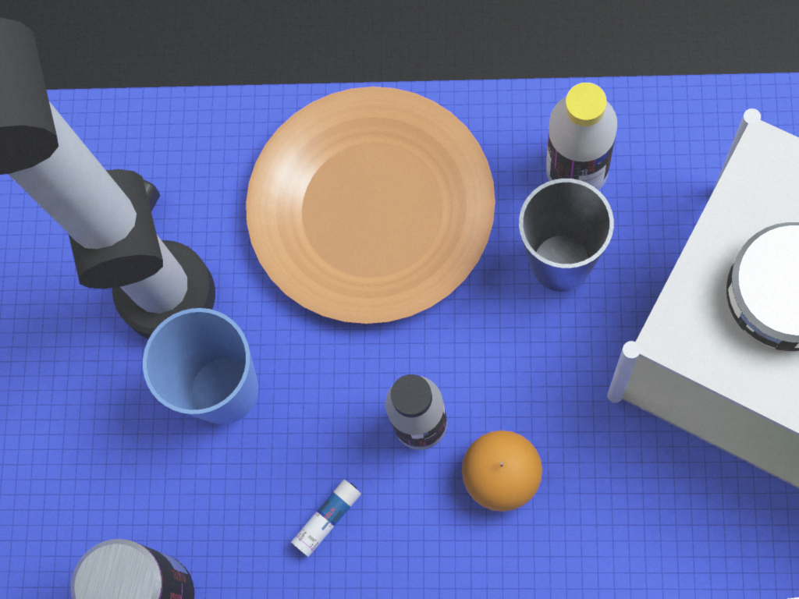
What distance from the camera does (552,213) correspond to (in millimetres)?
1146

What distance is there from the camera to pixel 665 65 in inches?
76.71

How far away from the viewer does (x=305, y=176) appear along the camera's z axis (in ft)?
3.999

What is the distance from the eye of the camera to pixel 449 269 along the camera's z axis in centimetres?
117.8

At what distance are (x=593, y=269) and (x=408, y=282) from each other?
0.503 ft

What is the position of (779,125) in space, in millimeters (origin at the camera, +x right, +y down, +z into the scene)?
(319, -147, 1206)

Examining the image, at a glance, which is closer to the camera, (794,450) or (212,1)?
(794,450)

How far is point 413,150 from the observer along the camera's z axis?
3.999 ft

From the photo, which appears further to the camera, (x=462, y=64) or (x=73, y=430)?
(x=462, y=64)

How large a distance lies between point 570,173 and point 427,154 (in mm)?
133

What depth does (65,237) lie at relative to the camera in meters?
1.227

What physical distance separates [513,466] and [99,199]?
1.234ft

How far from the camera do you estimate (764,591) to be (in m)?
1.107

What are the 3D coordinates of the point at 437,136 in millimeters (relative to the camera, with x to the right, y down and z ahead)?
(32, -138, 1212)

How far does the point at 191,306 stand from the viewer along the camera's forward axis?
1.165 meters

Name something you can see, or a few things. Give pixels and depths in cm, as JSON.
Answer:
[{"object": "bottle", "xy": [581, 136], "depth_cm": 109.2}, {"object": "cup", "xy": [565, 232], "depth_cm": 118.3}]

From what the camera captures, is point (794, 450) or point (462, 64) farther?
point (462, 64)

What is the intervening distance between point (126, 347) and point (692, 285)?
0.476m
